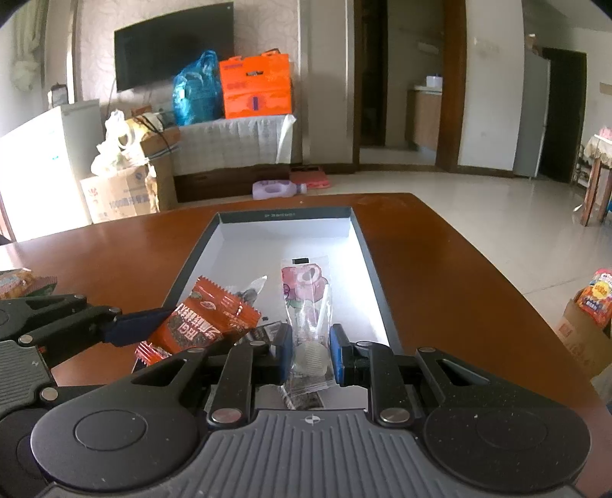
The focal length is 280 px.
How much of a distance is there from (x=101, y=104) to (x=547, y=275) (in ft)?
10.212

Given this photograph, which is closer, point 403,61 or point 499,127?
point 499,127

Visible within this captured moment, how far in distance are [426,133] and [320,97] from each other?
5.138 ft

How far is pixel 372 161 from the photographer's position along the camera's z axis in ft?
8.230

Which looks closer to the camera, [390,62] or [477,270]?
[477,270]

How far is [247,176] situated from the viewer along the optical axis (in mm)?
1698

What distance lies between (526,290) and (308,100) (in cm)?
181.0

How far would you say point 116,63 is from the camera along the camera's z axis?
1.325 meters

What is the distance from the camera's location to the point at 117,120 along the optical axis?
111.4 cm

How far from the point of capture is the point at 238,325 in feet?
0.516

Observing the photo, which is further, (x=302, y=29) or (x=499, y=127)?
(x=499, y=127)

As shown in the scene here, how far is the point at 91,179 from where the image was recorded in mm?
1174

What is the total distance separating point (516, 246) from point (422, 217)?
1265 mm

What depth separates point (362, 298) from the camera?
9.81 inches

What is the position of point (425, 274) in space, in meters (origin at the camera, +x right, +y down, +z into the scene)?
(0.120, 0.014, 0.289)

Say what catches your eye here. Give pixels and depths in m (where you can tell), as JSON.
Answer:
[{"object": "open grey box", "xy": [361, 244], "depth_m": 0.284}, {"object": "clear pink-printed sachet", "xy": [306, 302]}, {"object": "brown counter", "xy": [440, 267], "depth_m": 0.298}]

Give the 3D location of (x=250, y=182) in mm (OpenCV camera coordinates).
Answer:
(-392, -492, 1722)

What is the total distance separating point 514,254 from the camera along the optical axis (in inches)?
47.00
